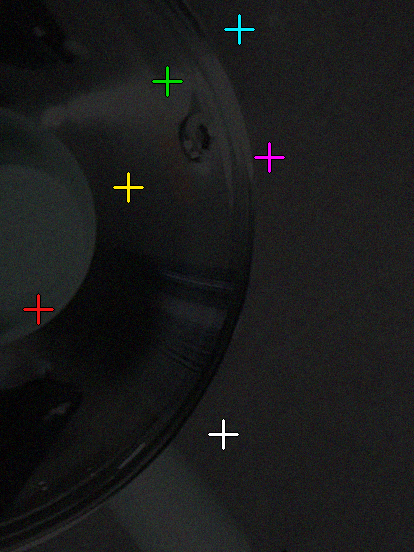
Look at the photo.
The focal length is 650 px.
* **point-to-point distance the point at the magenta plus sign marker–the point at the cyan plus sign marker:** 7.1 cm
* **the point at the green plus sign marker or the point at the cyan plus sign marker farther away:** the point at the cyan plus sign marker
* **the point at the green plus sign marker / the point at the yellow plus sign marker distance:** 3.2 cm
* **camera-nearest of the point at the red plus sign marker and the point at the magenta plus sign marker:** the point at the red plus sign marker
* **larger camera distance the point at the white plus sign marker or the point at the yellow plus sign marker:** the point at the white plus sign marker
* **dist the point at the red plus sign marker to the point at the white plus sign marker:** 26.6 cm
